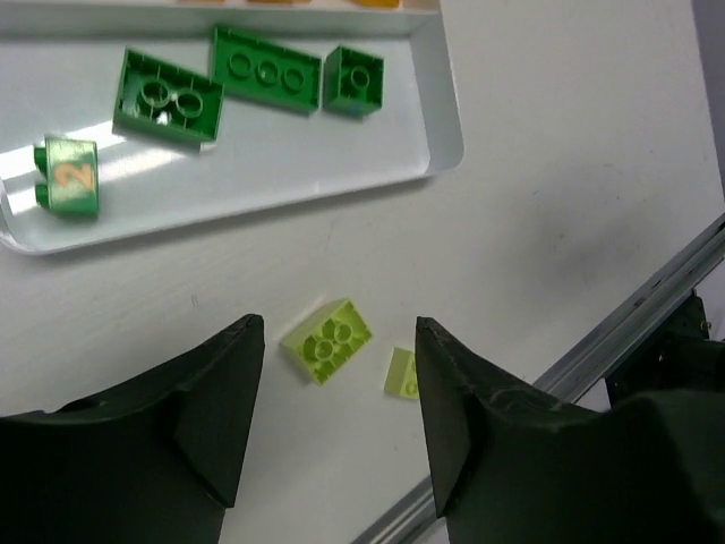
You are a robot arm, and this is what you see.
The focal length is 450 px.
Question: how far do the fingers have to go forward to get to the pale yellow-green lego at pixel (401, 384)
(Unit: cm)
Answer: 5.4

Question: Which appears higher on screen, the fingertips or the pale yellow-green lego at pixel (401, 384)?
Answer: the fingertips

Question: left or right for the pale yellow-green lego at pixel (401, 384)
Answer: right

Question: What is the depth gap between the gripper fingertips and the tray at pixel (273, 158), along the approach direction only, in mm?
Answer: 143

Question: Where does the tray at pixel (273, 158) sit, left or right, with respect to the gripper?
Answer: left

